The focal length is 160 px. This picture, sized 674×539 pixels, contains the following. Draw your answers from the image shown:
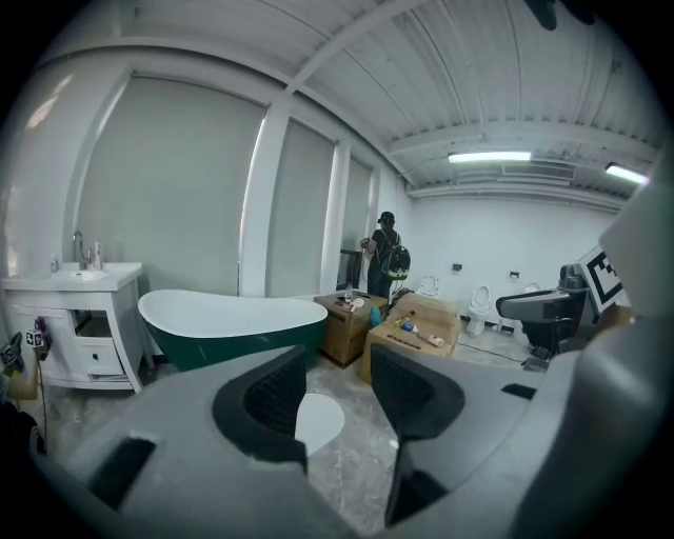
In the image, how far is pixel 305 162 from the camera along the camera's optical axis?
1.643 meters

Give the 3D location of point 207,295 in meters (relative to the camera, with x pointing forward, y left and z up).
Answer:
(1.020, 0.994, -0.201)

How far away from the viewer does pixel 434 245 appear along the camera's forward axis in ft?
9.991

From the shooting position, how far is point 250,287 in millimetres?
1316

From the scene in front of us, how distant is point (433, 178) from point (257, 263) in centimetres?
359.0

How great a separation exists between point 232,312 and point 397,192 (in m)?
3.193

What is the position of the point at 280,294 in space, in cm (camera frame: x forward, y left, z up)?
(170.7, 62.9, -28.0)

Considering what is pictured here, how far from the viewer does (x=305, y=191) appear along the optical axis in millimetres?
1720

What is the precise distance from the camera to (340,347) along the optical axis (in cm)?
127.7

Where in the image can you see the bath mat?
(318,422)

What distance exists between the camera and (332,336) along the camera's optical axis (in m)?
1.328

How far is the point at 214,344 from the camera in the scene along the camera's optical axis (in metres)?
0.556

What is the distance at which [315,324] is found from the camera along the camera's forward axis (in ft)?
3.414

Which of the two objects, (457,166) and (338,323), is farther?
(457,166)

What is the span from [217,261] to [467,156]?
3.210 meters

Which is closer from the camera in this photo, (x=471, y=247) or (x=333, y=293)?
(x=333, y=293)

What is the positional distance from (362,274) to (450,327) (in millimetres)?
1714

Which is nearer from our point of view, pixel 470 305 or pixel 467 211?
pixel 470 305
